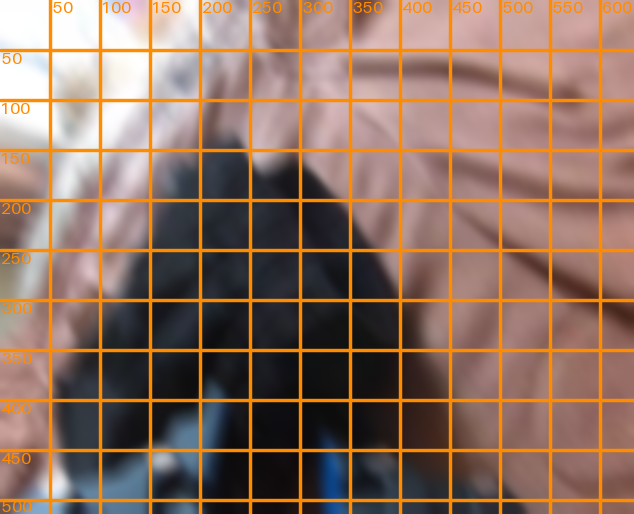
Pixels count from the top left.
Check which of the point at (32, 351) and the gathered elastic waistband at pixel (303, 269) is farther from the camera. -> The point at (32, 351)
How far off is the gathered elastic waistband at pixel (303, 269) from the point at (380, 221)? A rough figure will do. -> 2in
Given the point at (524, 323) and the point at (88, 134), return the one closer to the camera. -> The point at (524, 323)
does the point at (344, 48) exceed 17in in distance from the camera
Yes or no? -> No
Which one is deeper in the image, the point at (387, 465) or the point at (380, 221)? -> The point at (380, 221)
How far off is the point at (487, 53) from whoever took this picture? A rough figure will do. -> 6in
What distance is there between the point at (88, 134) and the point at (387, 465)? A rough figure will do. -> 45in
